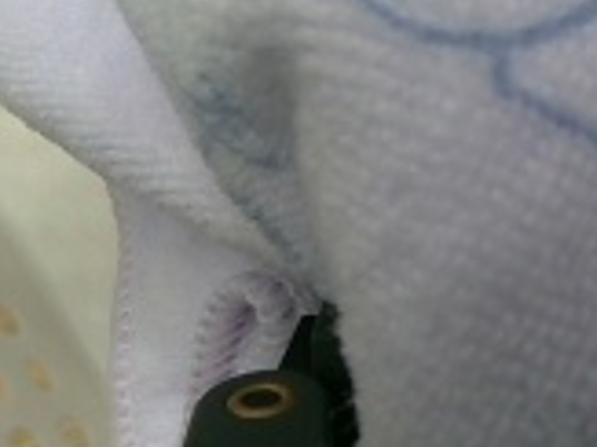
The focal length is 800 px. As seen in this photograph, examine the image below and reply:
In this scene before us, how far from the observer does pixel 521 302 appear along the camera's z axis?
5.1 cm

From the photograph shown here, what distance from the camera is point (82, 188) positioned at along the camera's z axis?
8.59 inches

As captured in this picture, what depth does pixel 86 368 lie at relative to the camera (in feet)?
0.68

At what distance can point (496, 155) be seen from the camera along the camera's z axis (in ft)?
0.17

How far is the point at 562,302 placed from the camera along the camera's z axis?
0.167ft

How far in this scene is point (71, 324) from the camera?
213 millimetres

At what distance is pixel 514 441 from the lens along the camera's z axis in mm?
54

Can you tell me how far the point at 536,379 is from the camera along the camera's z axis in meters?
0.05

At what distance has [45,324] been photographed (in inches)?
8.23
